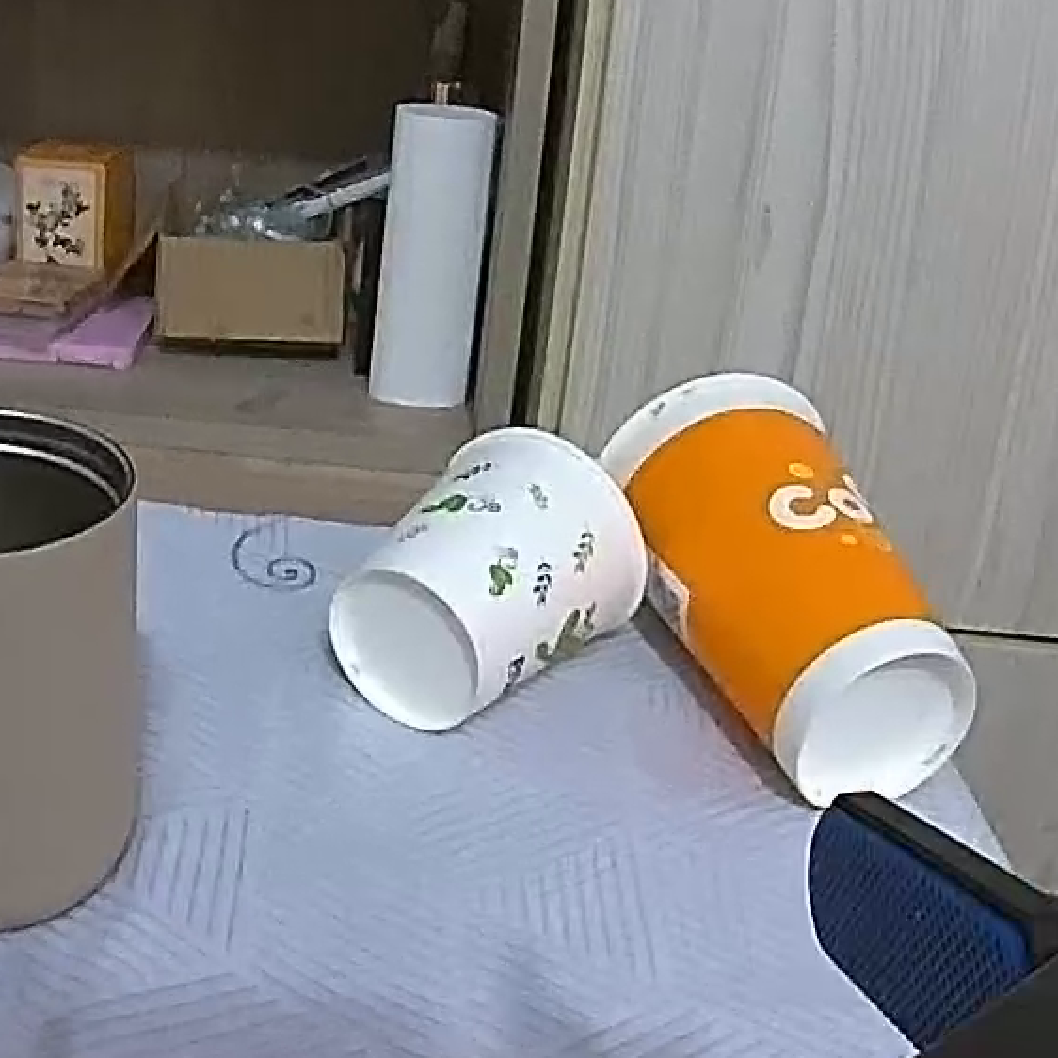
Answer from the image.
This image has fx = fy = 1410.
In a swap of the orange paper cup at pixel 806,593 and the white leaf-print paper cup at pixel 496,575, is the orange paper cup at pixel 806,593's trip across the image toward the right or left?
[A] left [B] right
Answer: [A] left
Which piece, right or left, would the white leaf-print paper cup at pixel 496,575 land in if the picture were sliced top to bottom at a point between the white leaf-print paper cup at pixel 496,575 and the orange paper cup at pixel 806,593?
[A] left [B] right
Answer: [A] left
